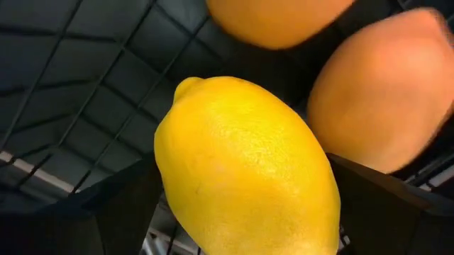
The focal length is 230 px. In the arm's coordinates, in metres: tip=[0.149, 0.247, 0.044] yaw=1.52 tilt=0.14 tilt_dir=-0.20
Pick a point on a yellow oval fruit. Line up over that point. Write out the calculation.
Yellow oval fruit: at (241, 163)
Where the gripper would land: (251, 167)
Offset right in the image ≈ -0.006 m
Offset up in the image ≈ 0.023 m
Image right, in the arm's axes = (cos(yaw), sin(yaw)) = (cos(1.52), sin(1.52)) = (0.051, 0.999)
Image up, in the arm's axes = (-sin(yaw), cos(yaw)) = (-0.999, 0.051)
Move = offset right · image right + offset up · image up = -0.006 · (0.051, 0.999) + 0.023 · (-0.999, 0.051) = (-0.023, -0.005) m
Goal = tip + move = (0.149, 0.247) + (-0.023, -0.005) = (0.126, 0.242) m
Distance to move = √((-0.023)² + (-0.005)²) = 0.024 m
Lined up to begin with (within 0.02 m)? 0.024 ≥ 0.02, so no
